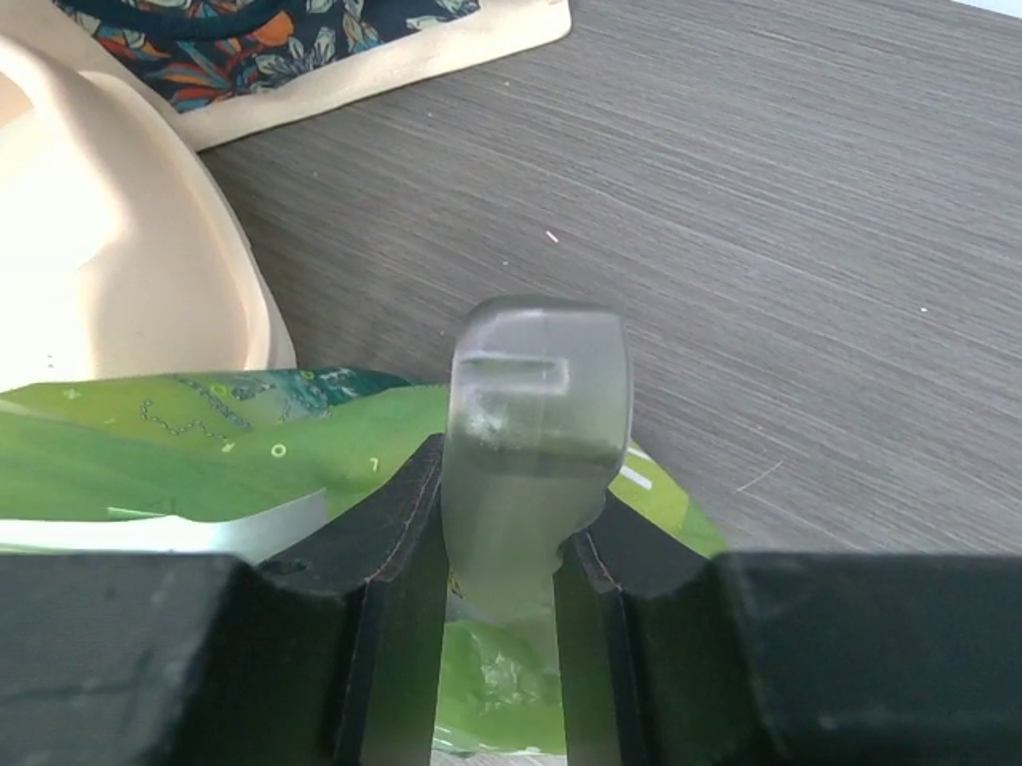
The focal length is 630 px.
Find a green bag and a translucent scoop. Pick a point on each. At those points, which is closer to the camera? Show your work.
Green bag: at (147, 458), depth: about 13.9 cm
Translucent scoop: at (540, 375), depth: about 8.1 cm
Comparison: 8.1 < 13.9
Closer to the camera: translucent scoop
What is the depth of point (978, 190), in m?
0.34
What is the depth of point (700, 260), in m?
0.36
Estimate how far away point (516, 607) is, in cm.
12.4
